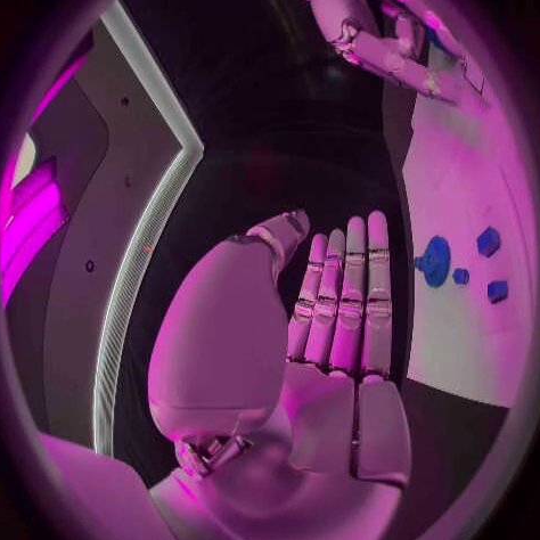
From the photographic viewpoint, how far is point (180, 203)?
3.276 ft

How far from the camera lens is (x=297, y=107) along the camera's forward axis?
68.8 centimetres

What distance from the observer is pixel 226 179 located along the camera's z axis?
856 mm

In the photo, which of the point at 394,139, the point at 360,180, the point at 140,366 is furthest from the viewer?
the point at 140,366

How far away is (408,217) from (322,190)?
390 mm

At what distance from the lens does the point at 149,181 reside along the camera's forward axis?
35.70 inches

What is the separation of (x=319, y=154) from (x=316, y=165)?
6.7cm

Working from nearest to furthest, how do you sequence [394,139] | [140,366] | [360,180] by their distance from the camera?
[394,139], [360,180], [140,366]

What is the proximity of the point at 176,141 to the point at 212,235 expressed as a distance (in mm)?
870

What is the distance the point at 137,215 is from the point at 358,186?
1.391 metres

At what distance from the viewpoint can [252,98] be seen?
0.734 meters

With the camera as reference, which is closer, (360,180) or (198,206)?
(360,180)

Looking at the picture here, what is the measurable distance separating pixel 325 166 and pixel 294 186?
162mm

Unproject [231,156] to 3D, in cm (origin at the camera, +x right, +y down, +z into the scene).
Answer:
(-25.2, -59.9, 90.9)

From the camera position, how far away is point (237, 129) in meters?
0.925

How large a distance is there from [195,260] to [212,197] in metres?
0.321

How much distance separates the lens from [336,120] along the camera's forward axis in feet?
2.124

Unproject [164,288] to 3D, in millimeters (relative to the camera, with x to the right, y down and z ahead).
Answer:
(-638, 90, 816)

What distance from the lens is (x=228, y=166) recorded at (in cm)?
88.9

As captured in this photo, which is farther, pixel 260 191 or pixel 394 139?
pixel 260 191

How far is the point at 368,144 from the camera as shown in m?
0.567

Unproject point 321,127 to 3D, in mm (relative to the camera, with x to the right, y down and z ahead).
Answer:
(282, -630, 691)

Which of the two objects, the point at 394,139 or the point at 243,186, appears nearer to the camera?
the point at 394,139
